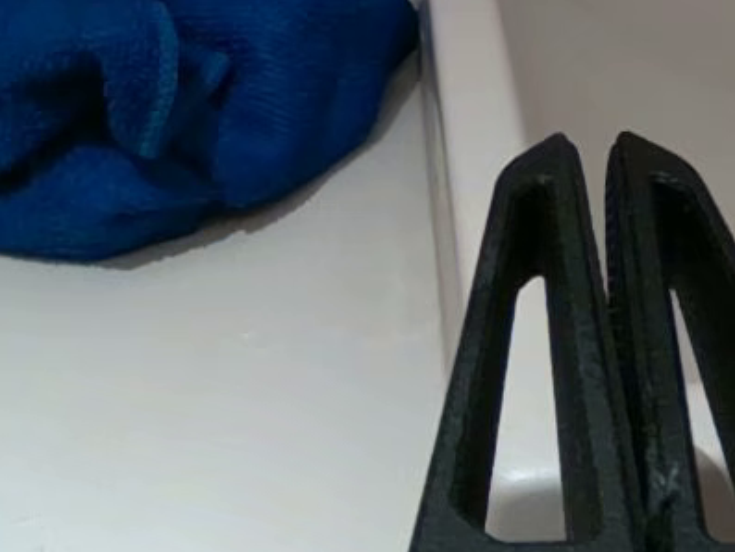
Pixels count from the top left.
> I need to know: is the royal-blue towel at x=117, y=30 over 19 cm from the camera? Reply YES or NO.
YES
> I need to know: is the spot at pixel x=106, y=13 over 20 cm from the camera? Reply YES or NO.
YES
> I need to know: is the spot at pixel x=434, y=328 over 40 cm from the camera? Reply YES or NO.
NO
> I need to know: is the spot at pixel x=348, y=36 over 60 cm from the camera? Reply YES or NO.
NO
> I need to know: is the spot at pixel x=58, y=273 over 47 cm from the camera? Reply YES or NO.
NO
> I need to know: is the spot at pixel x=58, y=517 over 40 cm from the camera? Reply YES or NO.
NO
